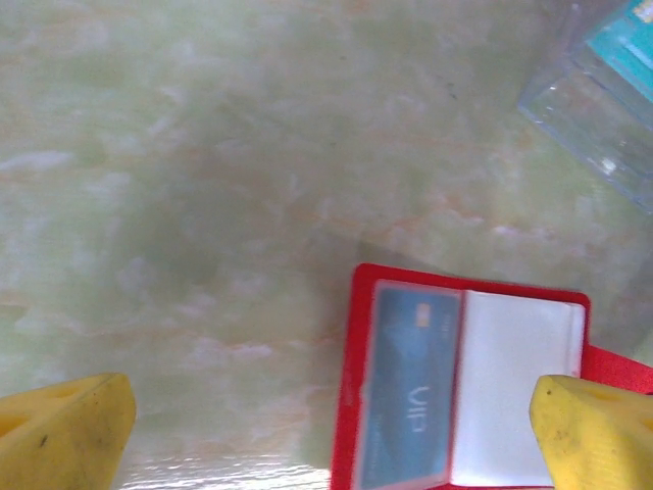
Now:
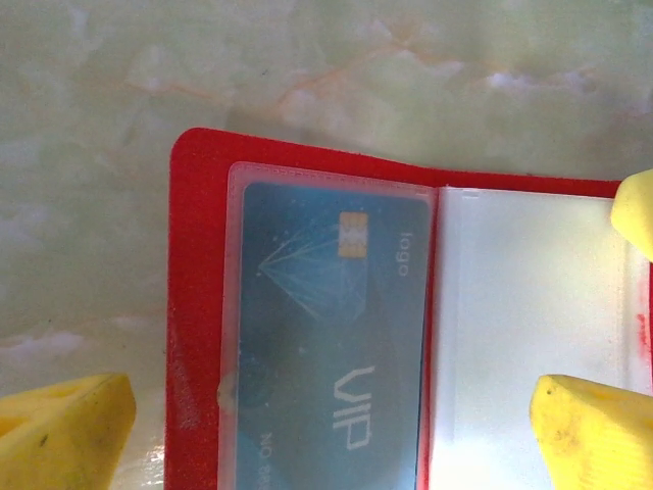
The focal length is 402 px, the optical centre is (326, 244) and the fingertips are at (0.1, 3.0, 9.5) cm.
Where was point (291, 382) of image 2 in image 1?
[391, 389]
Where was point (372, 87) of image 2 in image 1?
[434, 228]
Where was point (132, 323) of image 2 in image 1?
[299, 344]
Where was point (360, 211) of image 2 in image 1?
[427, 303]
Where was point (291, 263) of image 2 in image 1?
[396, 329]
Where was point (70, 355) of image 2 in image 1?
[266, 359]
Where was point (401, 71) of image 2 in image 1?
[449, 221]
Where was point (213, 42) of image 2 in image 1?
[357, 197]
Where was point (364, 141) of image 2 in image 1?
[428, 258]
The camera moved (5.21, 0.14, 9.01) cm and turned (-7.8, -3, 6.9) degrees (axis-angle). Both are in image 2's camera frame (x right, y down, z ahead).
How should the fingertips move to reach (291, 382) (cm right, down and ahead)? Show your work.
Match in image 1: (391, 389)
Lens distortion: small
Corrected for the turn = (391, 389) rotated by (7.8, 3, -6.9) degrees = (423, 321)
Parallax in x = 423 − 291 = 132 px
Pixels from centre = 423 − 326 = 97 px
Depth = (focal length × move right − pixels from centre × move ahead) ÷ parallax = (402 × 5.21 − 97 × 9.01) ÷ 132 = (2094.42 − 873.97) ÷ 132 = 1220.45 ÷ 132 = 9.2 cm
Right of the camera = (x − centre x) × depth ÷ focal length = (291 − 326) × 9.2 ÷ 402 = -0.8 cm
Down from the camera = (y − centre y) × depth ÷ focal length = (382 − 244) × 9.2 ÷ 402 = 3.2 cm
From the fingertips = (right, down, depth) − fingertips = (-0.8, 3.2, 9.2) − (0.1, 3.0, 9.5) = (-0.9, 0.2, -0.3) cm
Is that point where the fingertips would close? yes
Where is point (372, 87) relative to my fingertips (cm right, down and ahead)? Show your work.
Match in image 1: (434, 228)
Lens distortion: small
Corrected for the turn = (434, 228) rotated by (7.8, 3, -6.9) degrees = (453, 157)
Parallax in x = 453 − 372 = 81 px
Pixels from centre = 453 − 326 = 127 px
Depth = (focal length × move right − pixels from centre × move ahead) ÷ parallax = (402 × 5.21 − 127 × 9.01) ÷ 81 = (2094.42 − 1144.27) ÷ 81 = 950.15 ÷ 81 = 11.7 cm
Right of the camera = (x − centre x) × depth ÷ focal length = (372 − 326) × 11.7 ÷ 402 = 1.3 cm
Down from the camera = (y − centre y) × depth ÷ focal length = (87 − 244) × 11.7 ÷ 402 = -4.6 cm
From the fingertips = (right, down, depth) − fingertips = (1.3, -4.6, 11.7) − (0.1, 3.0, 9.5) = (1.2, -7.6, 2.2) cm
Is that point where the fingertips would close? no
